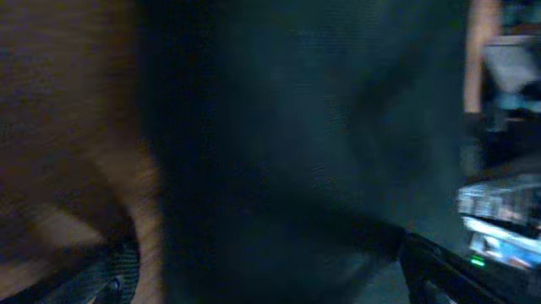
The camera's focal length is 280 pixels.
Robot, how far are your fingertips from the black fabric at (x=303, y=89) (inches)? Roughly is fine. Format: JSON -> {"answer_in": 3}
